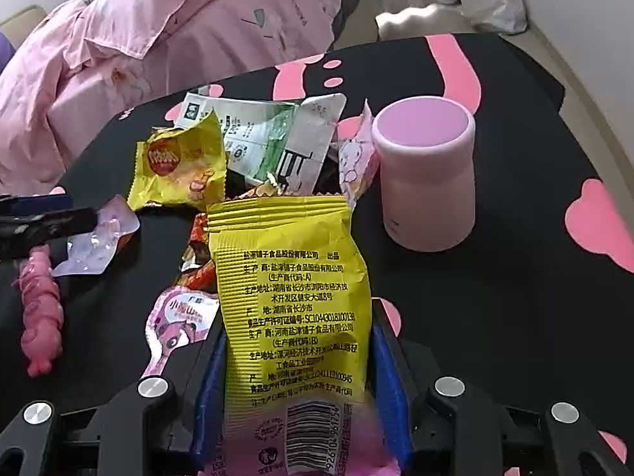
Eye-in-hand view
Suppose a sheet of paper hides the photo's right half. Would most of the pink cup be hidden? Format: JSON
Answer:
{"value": "yes"}
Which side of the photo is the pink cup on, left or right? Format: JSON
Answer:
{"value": "right"}
